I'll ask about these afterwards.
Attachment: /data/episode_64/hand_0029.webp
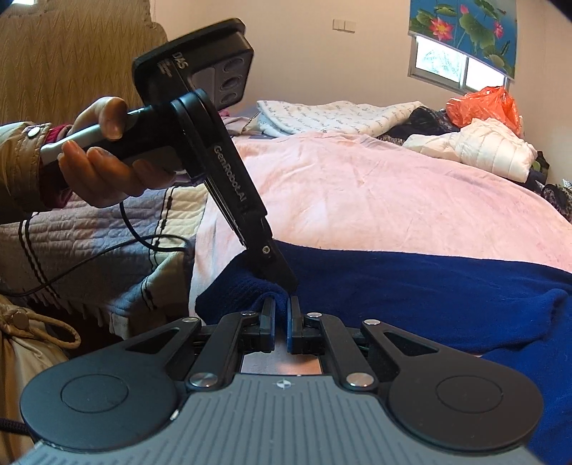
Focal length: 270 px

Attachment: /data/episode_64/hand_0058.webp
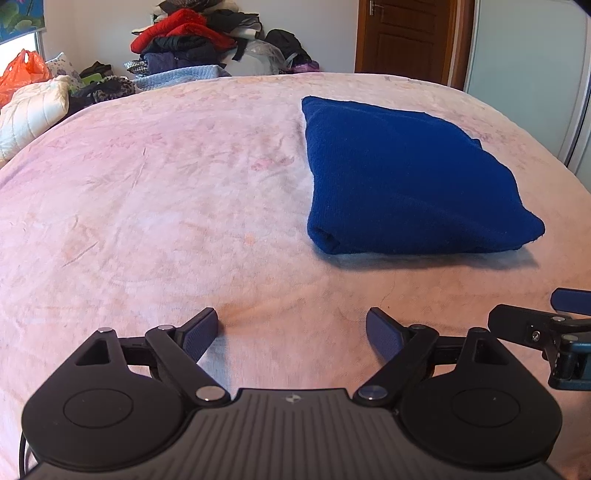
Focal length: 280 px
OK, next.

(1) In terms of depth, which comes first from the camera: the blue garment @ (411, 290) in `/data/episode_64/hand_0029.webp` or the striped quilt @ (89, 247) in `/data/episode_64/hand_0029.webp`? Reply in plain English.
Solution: Going with the blue garment.
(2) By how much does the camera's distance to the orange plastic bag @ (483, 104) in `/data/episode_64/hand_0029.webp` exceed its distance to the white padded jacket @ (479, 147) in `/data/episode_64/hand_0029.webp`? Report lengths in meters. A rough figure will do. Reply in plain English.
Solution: Something like 0.15 metres.
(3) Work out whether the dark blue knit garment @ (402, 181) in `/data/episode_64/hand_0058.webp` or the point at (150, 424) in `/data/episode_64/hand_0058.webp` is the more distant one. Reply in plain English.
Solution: That's the dark blue knit garment @ (402, 181) in `/data/episode_64/hand_0058.webp`.
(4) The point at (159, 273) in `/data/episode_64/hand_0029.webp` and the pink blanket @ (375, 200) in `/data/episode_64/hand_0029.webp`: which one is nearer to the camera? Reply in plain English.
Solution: The nearer one is the point at (159, 273) in `/data/episode_64/hand_0029.webp`.
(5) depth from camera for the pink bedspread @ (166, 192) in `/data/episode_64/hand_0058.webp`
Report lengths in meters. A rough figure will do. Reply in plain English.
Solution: The pink bedspread @ (166, 192) in `/data/episode_64/hand_0058.webp` sits about 0.25 metres away.
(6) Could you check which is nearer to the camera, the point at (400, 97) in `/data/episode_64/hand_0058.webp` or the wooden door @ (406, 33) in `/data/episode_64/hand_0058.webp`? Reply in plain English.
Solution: The point at (400, 97) in `/data/episode_64/hand_0058.webp` is nearer the lens.
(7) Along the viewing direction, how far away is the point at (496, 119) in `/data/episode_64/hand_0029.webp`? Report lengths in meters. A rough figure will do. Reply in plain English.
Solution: Roughly 0.72 metres.
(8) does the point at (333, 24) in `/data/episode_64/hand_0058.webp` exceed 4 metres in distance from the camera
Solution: No.
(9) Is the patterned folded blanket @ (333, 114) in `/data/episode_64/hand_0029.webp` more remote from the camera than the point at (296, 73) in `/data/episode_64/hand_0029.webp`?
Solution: No.
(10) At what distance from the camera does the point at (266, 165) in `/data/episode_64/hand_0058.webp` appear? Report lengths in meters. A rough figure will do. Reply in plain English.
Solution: It's about 0.28 metres away.
